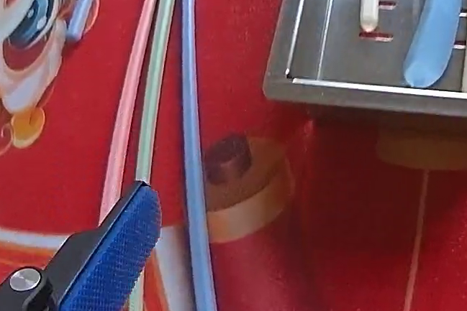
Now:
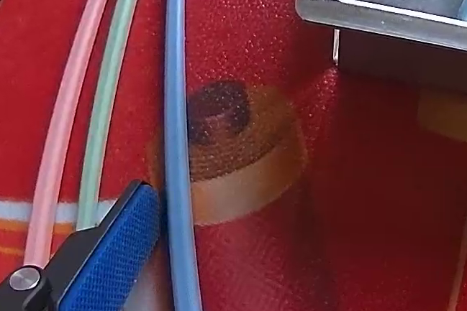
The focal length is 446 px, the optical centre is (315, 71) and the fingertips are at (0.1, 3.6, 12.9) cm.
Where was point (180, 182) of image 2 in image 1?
[202, 211]
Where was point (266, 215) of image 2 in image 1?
[266, 231]
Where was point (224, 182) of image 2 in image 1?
[235, 209]
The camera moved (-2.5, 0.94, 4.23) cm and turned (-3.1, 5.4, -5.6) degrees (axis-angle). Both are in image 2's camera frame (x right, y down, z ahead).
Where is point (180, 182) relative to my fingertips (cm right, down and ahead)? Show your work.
Match in image 1: (202, 211)
Lens distortion: too large to triangulate
Depth ≈ 11.7 cm
Right of the camera ≈ -3.8 cm
Down from the camera ≈ 3.1 cm
From the fingertips = (right, down, depth) - fingertips = (-3.8, 3.1, 11.7) - (0.1, 3.6, 12.9) = (-3.9, -0.5, -1.2) cm
Would the fingertips close on that exact spot? maybe
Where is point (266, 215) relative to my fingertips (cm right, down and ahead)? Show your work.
Match in image 1: (266, 231)
Lens distortion: small
Corrected for the turn = (266, 231) rotated by (3.1, -5.4, 5.6) degrees = (210, 199)
Parallax in x = 210 - 266 = -56 px
Pixels from centre = 210 - 315 = -105 px
Depth = (focal length * move right - pixels from centre * move ahead) / parallax = (446 * (-2.5) - (-105) * 4.23) / (-56) = (-1115 - (-444.15)) / (-56) = -670.85 / (-56) = 12.0 cm
Right of the camera ≈ -1.4 cm
Down from the camera ≈ 4.1 cm
From the fingertips = (right, down, depth) - fingertips = (-1.4, 4.1, 12.0) - (0.1, 3.6, 12.9) = (-1.5, 0.5, -0.9) cm
Would the fingertips close on that exact spot? yes
